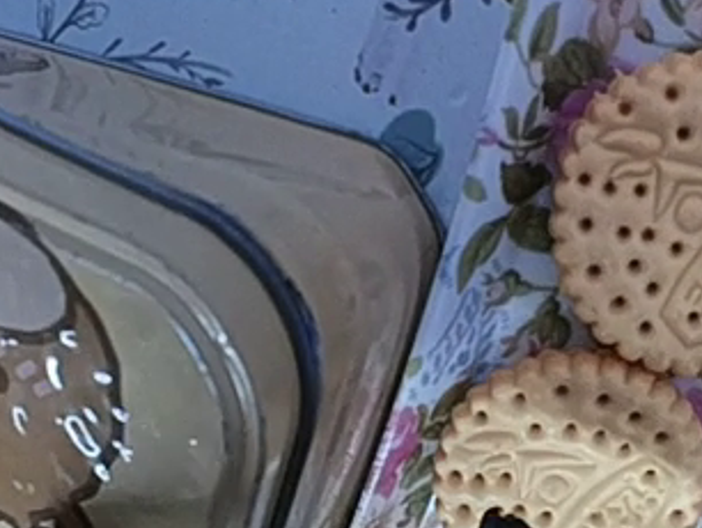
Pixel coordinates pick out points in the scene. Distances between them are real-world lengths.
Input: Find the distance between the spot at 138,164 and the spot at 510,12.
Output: Best guess: 6.6 cm.
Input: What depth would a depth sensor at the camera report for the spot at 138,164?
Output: Roughly 9.4 cm from the viewpoint.
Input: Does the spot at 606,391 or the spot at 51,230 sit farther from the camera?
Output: Farther: the spot at 606,391
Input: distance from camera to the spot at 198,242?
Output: Maybe 8.2 cm.
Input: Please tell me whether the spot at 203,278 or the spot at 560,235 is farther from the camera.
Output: The spot at 560,235 is more distant.
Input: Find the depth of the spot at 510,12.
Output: I'd estimate 12.1 cm.
